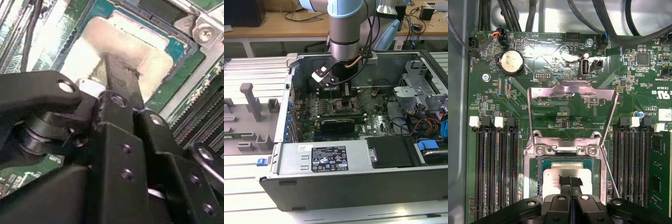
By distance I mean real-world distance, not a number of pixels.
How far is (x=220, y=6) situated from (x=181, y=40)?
0.071 ft

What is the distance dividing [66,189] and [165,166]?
0.117 feet

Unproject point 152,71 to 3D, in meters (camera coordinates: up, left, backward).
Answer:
(0.018, -0.018, -0.160)

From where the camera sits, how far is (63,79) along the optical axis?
0.376 ft

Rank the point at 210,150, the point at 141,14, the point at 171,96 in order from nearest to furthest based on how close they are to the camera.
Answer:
the point at 210,150
the point at 141,14
the point at 171,96

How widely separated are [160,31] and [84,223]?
0.10m

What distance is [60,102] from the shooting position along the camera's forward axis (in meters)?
0.10

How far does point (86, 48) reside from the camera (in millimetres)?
154

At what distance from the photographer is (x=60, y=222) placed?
70 mm

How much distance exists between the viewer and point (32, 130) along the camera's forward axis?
10.7cm

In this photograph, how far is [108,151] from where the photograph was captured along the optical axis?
89 millimetres

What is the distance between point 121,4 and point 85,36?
0.02m

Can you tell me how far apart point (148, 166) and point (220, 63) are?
0.256 feet

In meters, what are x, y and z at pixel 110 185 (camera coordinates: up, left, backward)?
(-0.016, 0.000, -0.077)

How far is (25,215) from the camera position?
0.220 ft

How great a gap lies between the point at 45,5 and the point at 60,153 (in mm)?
70

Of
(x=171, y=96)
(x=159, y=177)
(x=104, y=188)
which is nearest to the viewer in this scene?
(x=104, y=188)

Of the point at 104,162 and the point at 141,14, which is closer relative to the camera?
the point at 104,162

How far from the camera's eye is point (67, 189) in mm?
79

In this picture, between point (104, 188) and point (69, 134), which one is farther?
point (69, 134)

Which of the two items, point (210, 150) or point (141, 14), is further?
point (141, 14)

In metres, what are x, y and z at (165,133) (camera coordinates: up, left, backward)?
(-0.008, -0.019, -0.127)

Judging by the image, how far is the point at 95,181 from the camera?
0.08 metres
